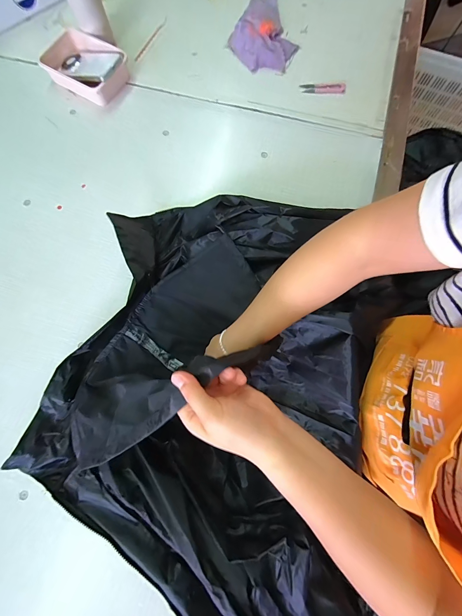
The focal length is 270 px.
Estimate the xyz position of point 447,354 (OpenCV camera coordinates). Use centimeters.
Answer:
(19.9, 4.3, 24.7)

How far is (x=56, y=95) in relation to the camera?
61.3 cm

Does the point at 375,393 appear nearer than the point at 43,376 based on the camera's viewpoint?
Yes

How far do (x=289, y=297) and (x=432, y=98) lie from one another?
5.726 feet

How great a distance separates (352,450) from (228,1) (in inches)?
42.19

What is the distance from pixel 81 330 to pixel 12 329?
0.128 metres

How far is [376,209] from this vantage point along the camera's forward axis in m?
0.256

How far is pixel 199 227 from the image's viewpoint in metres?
0.511

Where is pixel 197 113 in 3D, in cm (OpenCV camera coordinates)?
(-7.4, -43.6, 60.1)

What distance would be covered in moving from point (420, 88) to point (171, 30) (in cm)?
131.4

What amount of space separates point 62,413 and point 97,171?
1.581ft

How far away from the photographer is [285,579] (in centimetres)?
32.9

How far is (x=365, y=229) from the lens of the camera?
25.9 centimetres

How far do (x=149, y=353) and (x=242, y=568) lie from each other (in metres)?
0.317

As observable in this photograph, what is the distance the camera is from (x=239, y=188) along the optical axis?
0.552 meters

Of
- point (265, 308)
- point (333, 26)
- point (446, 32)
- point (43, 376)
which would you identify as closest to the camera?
point (265, 308)

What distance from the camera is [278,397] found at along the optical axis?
446mm

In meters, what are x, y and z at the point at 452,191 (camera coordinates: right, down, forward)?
(0.164, -0.086, 0.198)

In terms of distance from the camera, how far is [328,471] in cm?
24.7

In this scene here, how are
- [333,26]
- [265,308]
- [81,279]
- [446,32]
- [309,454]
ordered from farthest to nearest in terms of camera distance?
[446,32], [333,26], [81,279], [265,308], [309,454]

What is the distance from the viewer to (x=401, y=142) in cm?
58.6

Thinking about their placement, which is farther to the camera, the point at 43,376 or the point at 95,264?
the point at 95,264

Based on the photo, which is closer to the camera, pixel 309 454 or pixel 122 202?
pixel 309 454
